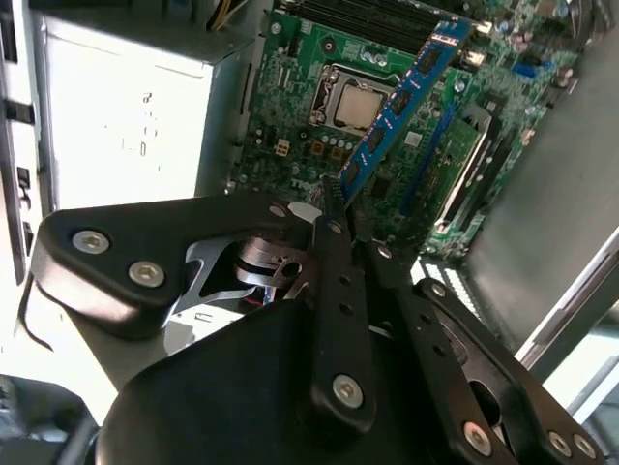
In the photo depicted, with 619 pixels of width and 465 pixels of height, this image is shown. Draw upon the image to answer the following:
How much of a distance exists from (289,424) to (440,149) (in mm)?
296

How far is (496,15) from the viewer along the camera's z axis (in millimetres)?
288

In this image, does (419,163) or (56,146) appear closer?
(56,146)

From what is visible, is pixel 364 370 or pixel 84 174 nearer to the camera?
pixel 364 370

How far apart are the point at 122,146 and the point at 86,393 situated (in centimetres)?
15.9

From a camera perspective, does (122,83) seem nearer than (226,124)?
Yes

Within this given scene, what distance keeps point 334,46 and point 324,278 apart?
26.2 cm

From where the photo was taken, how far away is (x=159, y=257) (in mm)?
80

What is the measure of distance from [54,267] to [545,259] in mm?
317

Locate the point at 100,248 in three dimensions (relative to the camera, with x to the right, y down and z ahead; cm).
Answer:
(-4.1, 0.4, 7.4)

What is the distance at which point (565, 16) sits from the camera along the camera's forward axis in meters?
0.285

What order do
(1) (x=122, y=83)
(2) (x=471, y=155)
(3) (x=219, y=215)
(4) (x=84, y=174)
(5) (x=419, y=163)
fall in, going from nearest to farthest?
(3) (x=219, y=215)
(1) (x=122, y=83)
(4) (x=84, y=174)
(2) (x=471, y=155)
(5) (x=419, y=163)

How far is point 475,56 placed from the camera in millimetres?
288

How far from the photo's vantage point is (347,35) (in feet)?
0.980

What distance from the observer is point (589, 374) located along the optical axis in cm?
47.6

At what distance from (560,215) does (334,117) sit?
19.2cm

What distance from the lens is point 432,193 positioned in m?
0.312

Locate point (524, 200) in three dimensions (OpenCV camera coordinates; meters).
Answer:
(0.188, -0.025, 0.330)

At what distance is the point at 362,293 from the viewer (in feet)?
0.311

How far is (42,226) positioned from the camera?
73 mm

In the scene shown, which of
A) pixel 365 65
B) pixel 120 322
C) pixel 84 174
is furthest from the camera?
pixel 365 65

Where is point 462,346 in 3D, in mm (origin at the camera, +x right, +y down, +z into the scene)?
(43, 32, 106)

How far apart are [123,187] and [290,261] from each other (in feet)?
0.463
